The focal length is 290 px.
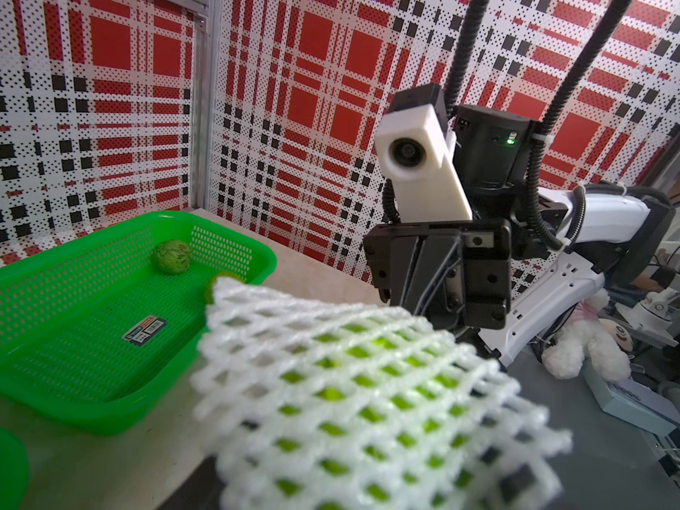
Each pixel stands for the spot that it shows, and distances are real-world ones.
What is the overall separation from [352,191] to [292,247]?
0.829 feet

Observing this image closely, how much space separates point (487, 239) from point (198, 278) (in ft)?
1.906

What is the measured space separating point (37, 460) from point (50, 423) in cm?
3.8

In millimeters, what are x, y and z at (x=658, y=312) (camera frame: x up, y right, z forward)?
(-199, 1169, 948)

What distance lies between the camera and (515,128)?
0.206 meters

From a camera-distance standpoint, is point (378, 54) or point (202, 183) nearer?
point (378, 54)

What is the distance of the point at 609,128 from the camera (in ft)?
1.727

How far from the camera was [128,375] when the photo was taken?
429 millimetres

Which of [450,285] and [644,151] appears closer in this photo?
[450,285]

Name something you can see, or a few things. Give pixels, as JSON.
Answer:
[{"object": "white foam net", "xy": [350, 397]}]

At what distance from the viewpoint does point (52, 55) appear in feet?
1.595

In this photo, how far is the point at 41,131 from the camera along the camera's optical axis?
0.520 metres

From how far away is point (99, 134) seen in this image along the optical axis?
598 mm

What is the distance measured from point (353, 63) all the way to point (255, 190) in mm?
403

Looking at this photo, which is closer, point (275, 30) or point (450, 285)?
point (450, 285)

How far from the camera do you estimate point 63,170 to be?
0.574 m

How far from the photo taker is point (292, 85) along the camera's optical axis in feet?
2.255

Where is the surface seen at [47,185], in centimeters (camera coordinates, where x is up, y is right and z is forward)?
(11.7, -51.8, 56.3)
